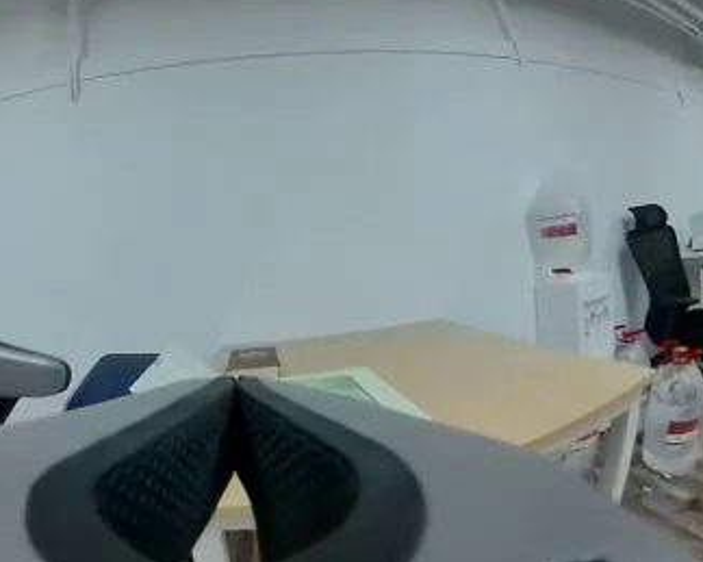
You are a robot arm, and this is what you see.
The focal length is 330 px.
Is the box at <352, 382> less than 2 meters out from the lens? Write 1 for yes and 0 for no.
1
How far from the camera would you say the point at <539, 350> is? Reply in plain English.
It's roughly 0.98 meters from the lens.
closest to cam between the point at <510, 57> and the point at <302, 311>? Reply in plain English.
The point at <302, 311>, by the look of it.
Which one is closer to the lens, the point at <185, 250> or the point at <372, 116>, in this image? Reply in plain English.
The closer one is the point at <185, 250>.
